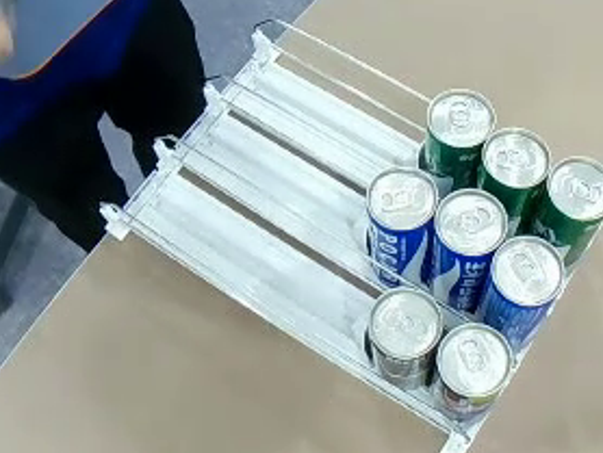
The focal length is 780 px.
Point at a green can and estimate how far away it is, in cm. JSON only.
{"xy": [580, 196], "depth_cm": 55.6}
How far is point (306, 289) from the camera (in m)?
0.67
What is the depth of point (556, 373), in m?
0.65
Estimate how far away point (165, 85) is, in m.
1.10
